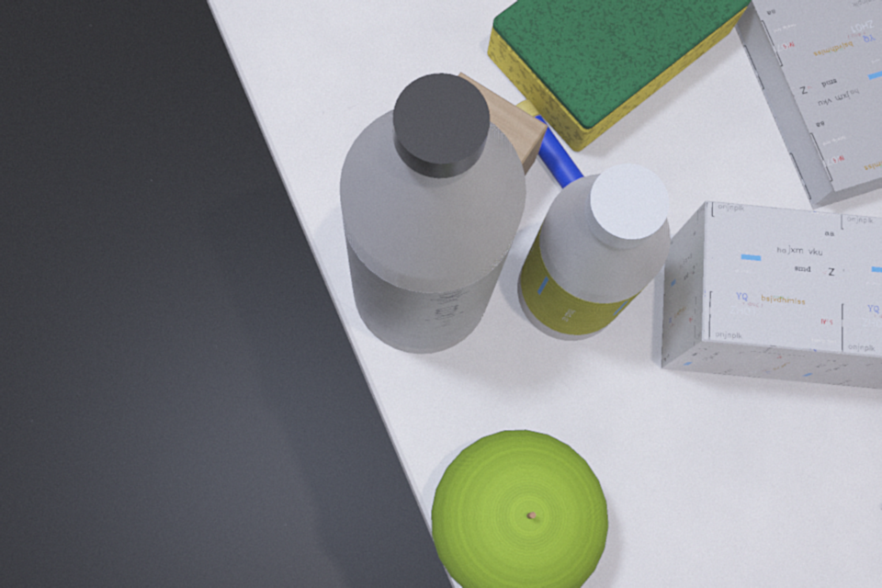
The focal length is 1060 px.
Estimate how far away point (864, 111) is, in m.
0.53
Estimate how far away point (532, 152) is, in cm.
51.0
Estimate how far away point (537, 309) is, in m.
0.50
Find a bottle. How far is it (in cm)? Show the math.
Position in the image: (595, 252)
Endpoints: (549, 207), (639, 292)
Size in the image = √((639 − 549)² + (292 − 207)²) = 124 px
True size ≈ 5.1 cm
Distance = focal length × true size / size in the image = 1060 × 5.1 / 124 = 43.6 cm
